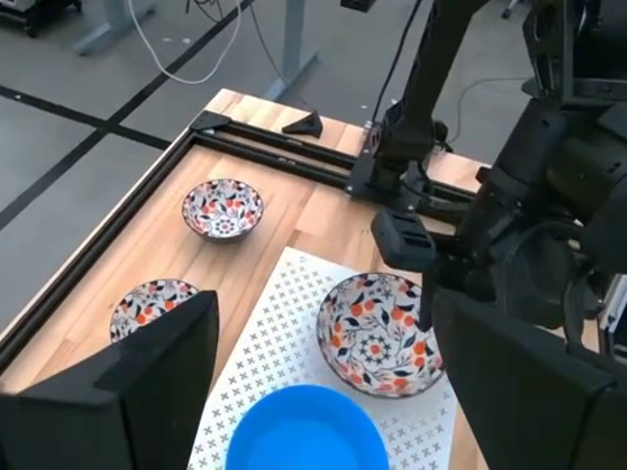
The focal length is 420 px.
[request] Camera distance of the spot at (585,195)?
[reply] approximately 22.6 cm
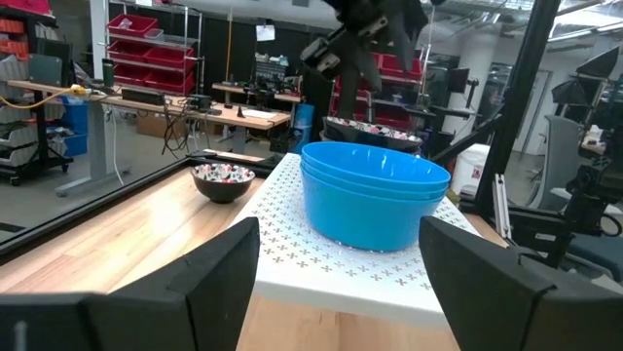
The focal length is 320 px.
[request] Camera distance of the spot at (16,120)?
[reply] approximately 244.2 cm
